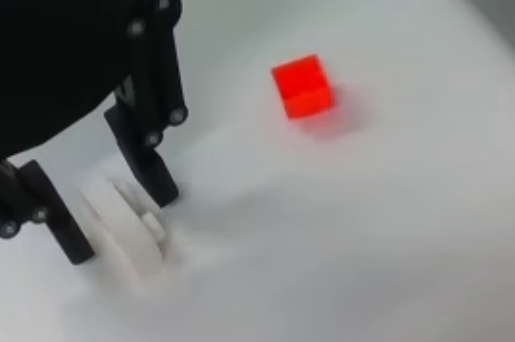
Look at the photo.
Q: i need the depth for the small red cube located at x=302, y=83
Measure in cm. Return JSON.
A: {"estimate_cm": 36.9}
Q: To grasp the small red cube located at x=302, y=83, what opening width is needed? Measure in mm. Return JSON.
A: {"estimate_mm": 16}
